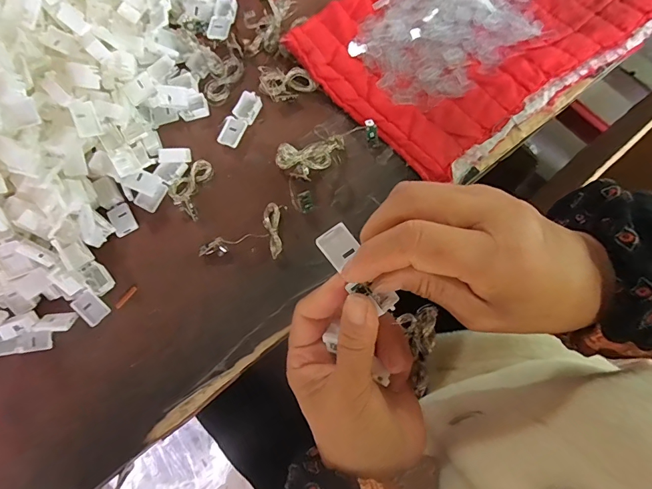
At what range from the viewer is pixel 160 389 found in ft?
1.097

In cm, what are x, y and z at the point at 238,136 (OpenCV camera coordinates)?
(-8.1, -10.0, 37.8)

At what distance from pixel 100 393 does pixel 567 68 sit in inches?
19.64

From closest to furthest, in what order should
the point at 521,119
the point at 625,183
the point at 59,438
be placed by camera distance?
the point at 59,438 → the point at 521,119 → the point at 625,183

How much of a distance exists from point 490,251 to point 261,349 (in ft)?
0.713

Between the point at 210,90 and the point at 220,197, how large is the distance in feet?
0.364

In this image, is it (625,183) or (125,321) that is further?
(625,183)

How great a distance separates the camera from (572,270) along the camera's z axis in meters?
0.197

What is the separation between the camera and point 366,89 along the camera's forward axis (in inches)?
15.06

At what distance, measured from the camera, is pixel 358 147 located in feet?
1.244

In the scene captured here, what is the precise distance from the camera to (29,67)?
1.038ft

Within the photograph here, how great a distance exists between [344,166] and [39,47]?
265 millimetres

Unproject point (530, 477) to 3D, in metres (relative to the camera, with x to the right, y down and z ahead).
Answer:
(0.100, 0.114, 0.200)

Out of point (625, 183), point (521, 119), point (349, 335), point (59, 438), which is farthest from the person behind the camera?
point (625, 183)

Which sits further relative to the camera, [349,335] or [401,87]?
[401,87]

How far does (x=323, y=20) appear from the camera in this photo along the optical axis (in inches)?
15.87

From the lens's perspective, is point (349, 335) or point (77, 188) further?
point (77, 188)

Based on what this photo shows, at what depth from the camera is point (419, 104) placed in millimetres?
377

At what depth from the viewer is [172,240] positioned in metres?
0.361

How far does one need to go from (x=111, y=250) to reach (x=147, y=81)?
0.156 m

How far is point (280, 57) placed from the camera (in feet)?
1.320

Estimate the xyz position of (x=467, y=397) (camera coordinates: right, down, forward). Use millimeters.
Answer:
(108, 117, 314)

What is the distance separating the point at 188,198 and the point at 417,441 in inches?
10.48
